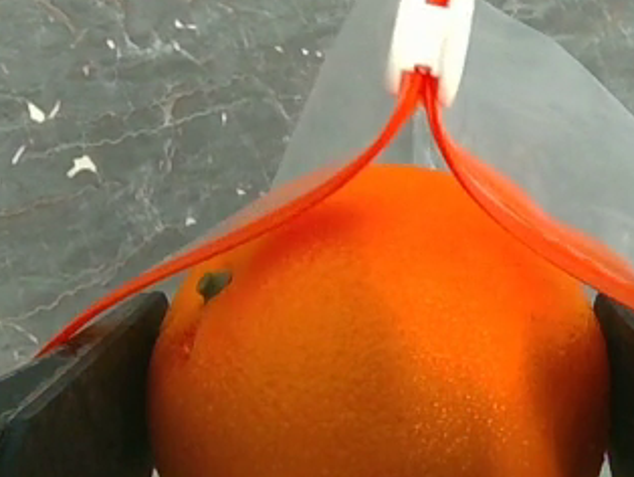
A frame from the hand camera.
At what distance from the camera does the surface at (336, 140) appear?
36.4cm
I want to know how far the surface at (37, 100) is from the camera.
30.0cm
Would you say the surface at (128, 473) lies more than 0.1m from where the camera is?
Yes
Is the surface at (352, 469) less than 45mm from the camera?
No
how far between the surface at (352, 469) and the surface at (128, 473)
3.8cm
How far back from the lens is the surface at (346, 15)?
38.1cm
